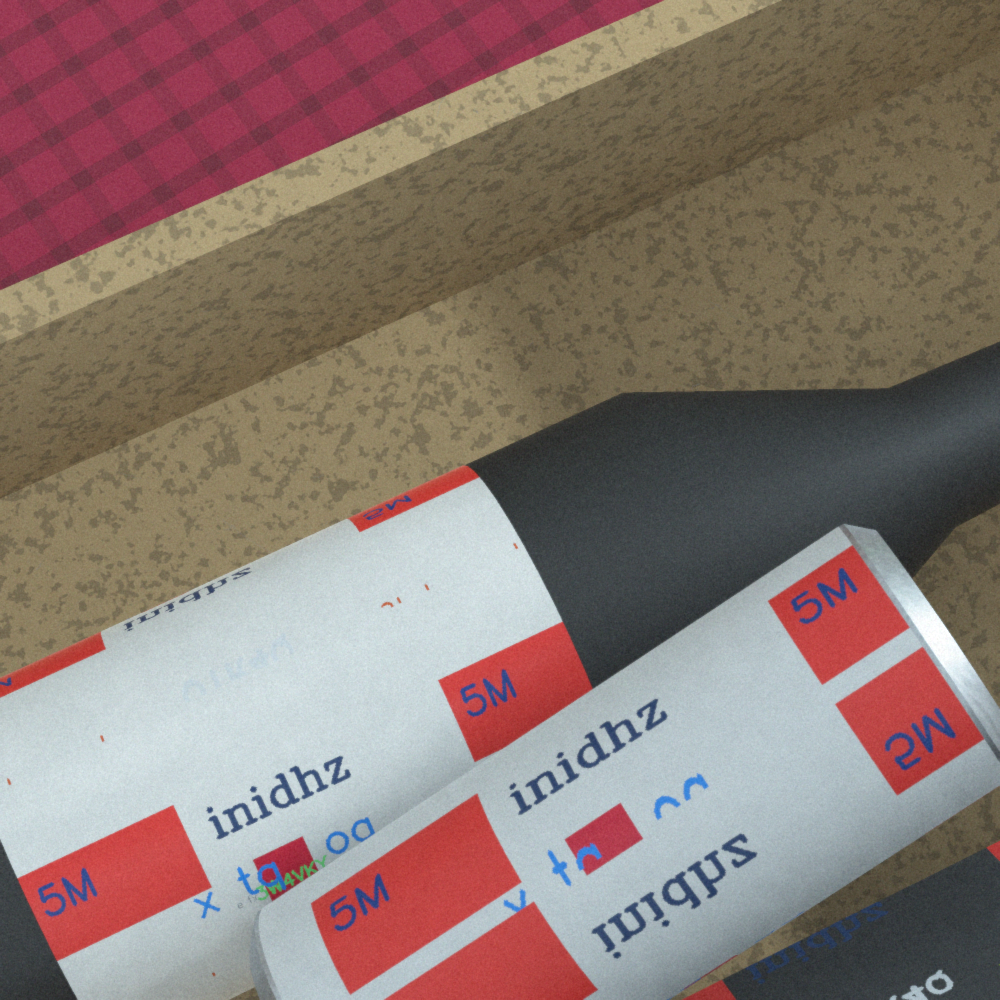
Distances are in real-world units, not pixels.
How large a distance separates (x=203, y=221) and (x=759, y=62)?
0.415ft

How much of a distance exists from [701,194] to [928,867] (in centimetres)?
16.3

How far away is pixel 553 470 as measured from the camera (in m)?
0.479

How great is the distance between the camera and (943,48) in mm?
571

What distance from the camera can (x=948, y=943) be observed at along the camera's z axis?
17.79 inches

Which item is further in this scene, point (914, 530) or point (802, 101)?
point (802, 101)

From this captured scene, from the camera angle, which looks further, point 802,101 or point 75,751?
point 802,101

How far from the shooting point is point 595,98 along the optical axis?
511 millimetres

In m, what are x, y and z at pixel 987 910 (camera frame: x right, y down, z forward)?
(0.090, 0.075, 0.456)

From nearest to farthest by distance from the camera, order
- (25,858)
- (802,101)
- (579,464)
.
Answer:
(25,858) < (579,464) < (802,101)

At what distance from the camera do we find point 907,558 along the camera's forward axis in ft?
1.624

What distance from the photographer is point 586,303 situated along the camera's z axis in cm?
56.7

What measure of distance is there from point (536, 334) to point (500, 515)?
10.0 cm

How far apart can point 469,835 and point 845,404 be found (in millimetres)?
129

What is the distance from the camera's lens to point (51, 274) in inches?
19.37

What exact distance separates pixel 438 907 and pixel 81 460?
0.575 ft

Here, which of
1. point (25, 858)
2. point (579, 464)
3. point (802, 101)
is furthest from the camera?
point (802, 101)

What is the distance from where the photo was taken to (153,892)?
0.453m

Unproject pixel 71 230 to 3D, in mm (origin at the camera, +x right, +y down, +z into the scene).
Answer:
(-100, -63, 578)

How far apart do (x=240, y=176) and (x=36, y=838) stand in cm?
19.1

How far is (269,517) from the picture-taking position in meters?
0.551

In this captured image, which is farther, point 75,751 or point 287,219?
point 287,219

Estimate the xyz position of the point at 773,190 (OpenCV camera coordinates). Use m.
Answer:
(0.063, -0.072, 0.576)
